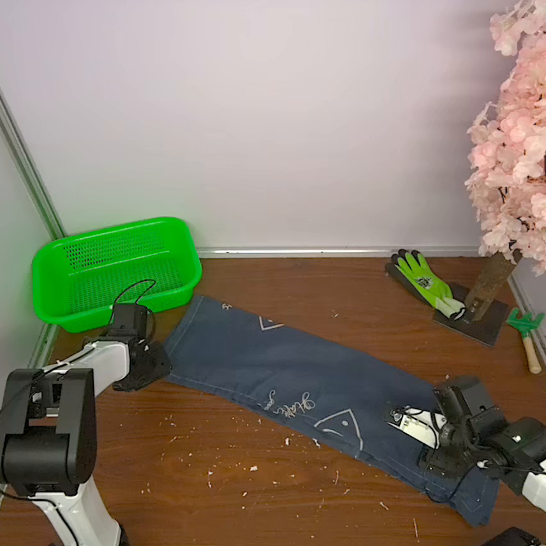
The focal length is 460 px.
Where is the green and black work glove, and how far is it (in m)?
(444, 299), 1.104 m
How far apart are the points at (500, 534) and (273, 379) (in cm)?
47.2
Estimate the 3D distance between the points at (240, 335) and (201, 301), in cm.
12.6
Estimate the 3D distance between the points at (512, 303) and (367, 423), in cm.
52.7
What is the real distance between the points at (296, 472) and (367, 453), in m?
0.138
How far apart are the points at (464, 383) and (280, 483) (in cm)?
40.4
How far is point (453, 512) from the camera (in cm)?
81.5
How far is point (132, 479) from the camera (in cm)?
86.6
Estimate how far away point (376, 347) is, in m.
1.048
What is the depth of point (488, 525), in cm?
80.7
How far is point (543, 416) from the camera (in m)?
0.951
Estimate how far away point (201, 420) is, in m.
0.941
